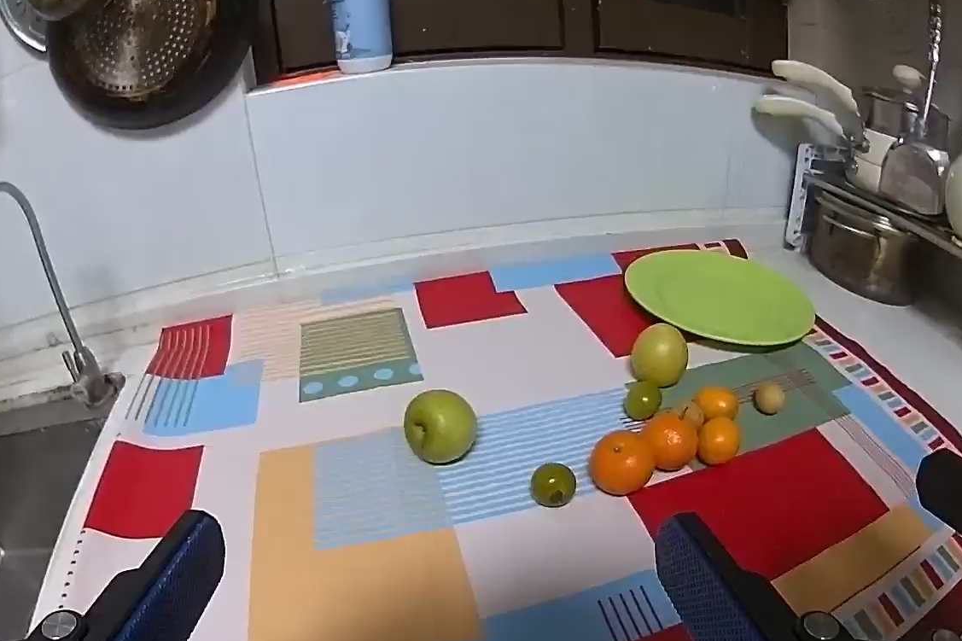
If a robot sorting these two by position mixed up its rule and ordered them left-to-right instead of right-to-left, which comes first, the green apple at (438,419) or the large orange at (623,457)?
the green apple
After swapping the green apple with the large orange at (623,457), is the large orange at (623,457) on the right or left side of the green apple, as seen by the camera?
left
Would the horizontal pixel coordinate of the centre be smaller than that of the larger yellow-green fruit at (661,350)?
yes
